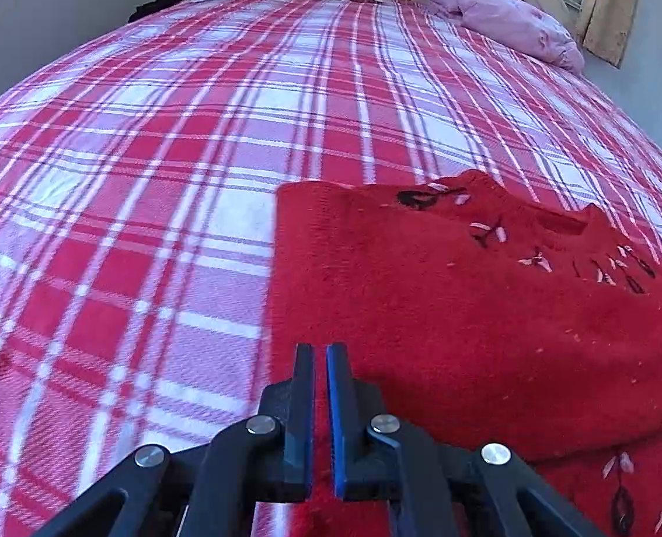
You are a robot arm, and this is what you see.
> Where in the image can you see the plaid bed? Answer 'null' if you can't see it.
(107, 209)
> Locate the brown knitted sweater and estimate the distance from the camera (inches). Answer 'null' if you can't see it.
null
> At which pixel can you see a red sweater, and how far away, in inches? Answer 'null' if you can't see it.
(475, 325), 6 inches
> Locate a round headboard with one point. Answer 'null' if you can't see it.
null
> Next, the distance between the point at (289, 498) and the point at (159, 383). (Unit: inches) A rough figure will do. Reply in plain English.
The direct distance between the point at (289, 498) and the point at (159, 383) works out to 4 inches.
